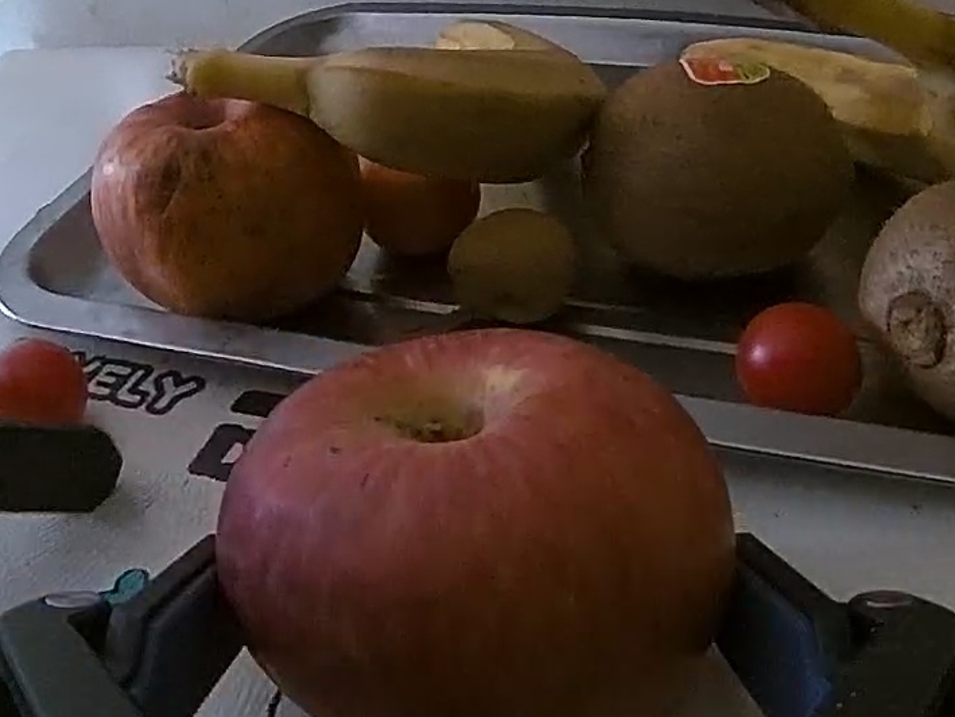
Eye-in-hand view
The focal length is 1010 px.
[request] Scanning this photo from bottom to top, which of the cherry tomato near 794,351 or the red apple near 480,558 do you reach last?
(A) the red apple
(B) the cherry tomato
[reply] B
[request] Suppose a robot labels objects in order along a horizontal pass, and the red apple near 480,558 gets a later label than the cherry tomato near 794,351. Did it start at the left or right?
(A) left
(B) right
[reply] B
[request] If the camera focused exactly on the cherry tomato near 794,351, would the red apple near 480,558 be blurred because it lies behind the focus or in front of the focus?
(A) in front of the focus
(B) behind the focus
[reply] A
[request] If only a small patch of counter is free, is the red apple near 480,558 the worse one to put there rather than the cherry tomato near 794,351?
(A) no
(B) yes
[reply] B
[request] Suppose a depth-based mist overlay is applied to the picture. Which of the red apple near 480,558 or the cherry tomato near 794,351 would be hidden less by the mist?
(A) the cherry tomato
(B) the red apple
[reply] B
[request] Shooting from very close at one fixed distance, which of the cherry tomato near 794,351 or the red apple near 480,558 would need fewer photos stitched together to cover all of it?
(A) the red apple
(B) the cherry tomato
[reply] B
